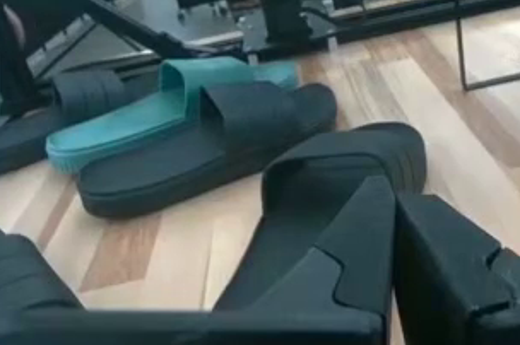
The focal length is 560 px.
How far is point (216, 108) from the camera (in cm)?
51.3
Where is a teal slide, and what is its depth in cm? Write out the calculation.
Position in the image: (117, 132)
Edge pixels: (47, 144), (248, 67)
Size in the image = sqrt((248 - 47)**2 + (144 - 67)**2) = 215 px
Real size ~ 20.8 cm
Distance = focal length * real size / size in the image = 560 * 20.8 / 215 = 54.2 cm
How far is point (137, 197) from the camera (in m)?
0.435
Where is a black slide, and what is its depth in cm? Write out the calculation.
Position in the image: (257, 116)
Edge pixels: (79, 189), (331, 90)
Size in the image = sqrt((331 - 79)**2 + (189 - 90)**2) = 271 px
Real size ~ 23.5 cm
Distance = focal length * real size / size in the image = 560 * 23.5 / 271 = 48.6 cm
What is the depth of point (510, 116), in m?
0.487
